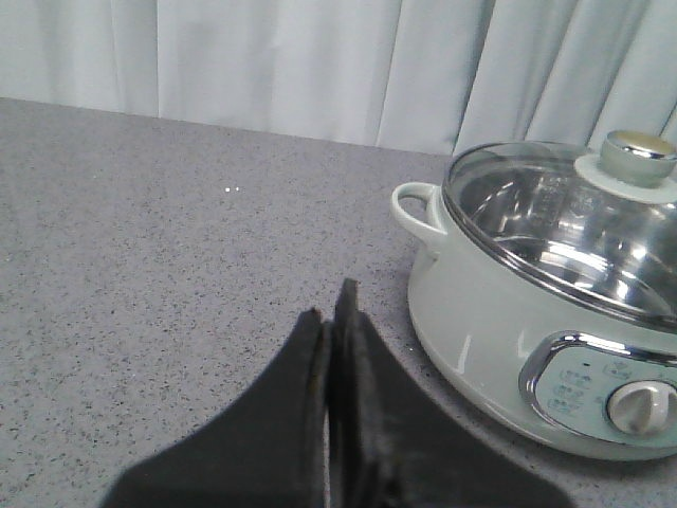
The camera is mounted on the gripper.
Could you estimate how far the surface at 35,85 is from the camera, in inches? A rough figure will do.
28

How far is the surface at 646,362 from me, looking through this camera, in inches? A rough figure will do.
11

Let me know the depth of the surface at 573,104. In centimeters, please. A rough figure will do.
73

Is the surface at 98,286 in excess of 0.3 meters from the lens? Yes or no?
yes

